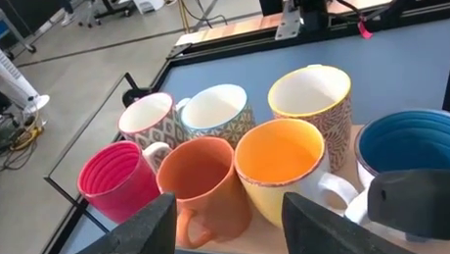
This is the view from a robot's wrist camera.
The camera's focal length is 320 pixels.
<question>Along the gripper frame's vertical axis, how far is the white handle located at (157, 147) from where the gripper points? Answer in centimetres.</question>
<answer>7.6 centimetres down</answer>
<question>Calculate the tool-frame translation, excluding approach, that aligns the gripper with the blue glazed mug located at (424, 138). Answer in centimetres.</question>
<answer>18.0 centimetres to the right / 2.7 centimetres down</answer>
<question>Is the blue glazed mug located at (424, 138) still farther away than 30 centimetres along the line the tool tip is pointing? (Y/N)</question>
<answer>N</answer>
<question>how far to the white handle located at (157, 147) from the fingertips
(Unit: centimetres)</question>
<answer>Around 29.4 centimetres</answer>
